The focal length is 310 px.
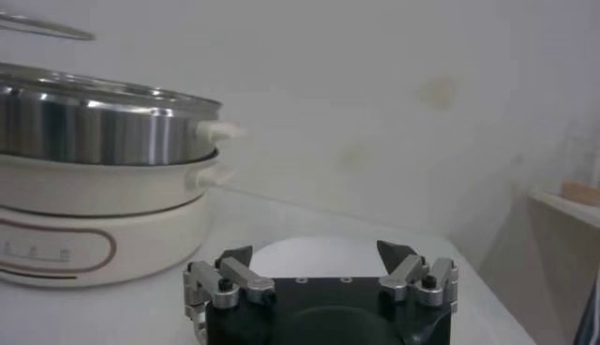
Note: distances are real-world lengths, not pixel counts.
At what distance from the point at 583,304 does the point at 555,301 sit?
5.9cm

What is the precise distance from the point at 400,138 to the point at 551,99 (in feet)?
1.023

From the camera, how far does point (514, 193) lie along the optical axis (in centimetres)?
68.2

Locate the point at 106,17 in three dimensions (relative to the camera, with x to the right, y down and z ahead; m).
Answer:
(-0.460, -0.378, 0.718)

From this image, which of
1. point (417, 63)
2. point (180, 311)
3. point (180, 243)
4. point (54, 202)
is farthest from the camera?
point (417, 63)

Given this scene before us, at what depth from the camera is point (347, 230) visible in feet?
2.159

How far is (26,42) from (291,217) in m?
0.770

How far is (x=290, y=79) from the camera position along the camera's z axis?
0.690 metres

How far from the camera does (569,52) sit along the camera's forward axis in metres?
0.613

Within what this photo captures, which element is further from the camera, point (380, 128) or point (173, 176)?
point (380, 128)

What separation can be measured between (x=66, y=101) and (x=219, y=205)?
40.4cm

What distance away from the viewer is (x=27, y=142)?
0.279 meters

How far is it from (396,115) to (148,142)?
0.520 meters

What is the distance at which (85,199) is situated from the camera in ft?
1.013

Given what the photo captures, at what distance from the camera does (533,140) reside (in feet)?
2.144

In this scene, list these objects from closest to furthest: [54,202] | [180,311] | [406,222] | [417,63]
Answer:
[54,202], [180,311], [417,63], [406,222]

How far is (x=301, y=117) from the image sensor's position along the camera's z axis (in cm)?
70.5

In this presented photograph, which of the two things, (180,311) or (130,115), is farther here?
(180,311)

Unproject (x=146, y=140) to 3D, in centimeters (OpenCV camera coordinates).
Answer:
(-16.3, -4.0, 32.2)

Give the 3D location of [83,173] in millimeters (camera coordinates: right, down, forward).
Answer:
(-213, -4, 298)

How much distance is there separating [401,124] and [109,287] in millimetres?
602

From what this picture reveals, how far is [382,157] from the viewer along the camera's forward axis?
0.701m

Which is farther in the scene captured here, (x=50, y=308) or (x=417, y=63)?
(x=417, y=63)
